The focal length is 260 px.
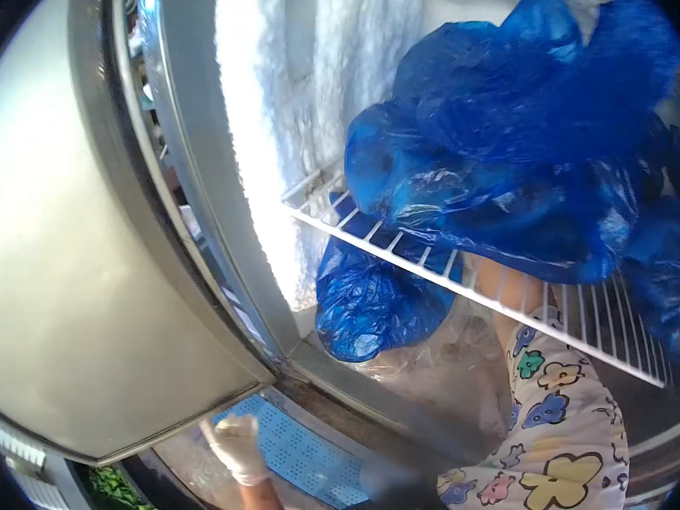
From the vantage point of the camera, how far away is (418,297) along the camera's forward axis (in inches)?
14.80

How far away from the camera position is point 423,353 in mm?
375

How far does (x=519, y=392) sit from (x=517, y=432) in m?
0.04

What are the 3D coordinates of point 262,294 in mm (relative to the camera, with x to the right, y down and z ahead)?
(-101, 51, 329)

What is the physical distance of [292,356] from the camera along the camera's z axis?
467 mm

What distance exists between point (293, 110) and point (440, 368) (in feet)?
1.44

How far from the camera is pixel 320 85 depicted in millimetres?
251

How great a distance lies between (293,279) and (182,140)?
9.29 inches

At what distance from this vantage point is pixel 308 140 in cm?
27.7

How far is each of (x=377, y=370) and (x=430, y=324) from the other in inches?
4.55

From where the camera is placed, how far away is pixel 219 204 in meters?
0.23

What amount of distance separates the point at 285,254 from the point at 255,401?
115.9 cm

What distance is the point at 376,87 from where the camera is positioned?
0.33 metres

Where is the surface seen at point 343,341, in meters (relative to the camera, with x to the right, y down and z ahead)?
(0.005, 0.129, 0.374)

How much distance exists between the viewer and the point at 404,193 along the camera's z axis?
181 millimetres

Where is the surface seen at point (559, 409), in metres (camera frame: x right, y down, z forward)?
(0.182, 0.129, 0.129)

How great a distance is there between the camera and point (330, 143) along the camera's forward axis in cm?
30.9
